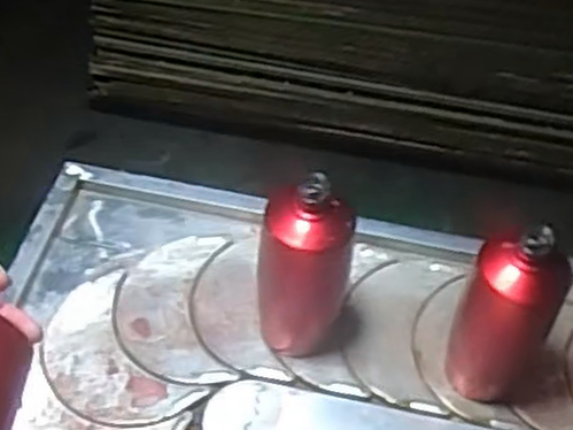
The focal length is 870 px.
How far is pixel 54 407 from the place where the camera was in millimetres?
796

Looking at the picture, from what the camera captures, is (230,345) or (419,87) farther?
(419,87)

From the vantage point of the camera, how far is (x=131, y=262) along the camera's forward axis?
90.0 cm

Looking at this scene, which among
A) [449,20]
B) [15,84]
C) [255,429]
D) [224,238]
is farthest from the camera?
[15,84]

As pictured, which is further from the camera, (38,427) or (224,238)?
(224,238)

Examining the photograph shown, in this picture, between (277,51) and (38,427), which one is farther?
(277,51)

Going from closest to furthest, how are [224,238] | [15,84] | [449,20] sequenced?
[224,238] < [449,20] < [15,84]

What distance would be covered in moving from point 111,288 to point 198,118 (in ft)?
3.54

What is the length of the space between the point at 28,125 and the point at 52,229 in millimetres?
1074

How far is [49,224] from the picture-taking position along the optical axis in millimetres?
922

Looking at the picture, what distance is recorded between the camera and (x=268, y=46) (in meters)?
1.73

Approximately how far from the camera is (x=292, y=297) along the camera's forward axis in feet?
2.69

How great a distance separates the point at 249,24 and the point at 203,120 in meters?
0.30

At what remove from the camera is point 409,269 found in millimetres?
910

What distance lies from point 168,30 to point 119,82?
182 millimetres

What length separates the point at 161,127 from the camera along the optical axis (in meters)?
1.98

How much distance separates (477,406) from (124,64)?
1.21m

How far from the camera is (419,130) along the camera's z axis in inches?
72.03

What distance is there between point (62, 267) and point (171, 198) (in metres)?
0.14

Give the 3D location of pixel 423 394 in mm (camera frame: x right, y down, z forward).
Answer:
(132, 173, 825)

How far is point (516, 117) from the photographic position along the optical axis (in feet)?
5.77

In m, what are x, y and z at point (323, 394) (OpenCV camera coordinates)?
(0.035, 0.169, 0.808)

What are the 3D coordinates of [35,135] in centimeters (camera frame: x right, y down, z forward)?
(-55.8, -17.6, 194.8)
